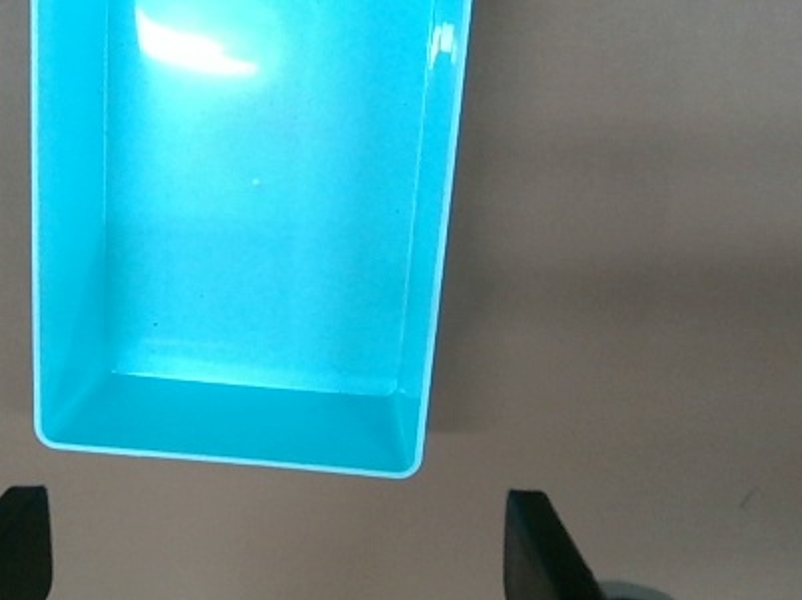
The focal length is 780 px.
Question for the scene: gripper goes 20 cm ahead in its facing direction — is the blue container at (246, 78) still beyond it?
Yes.
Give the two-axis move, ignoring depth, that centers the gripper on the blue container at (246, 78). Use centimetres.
Left by 4.4 cm, then up by 14.1 cm.
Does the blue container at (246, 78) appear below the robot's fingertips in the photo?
No.
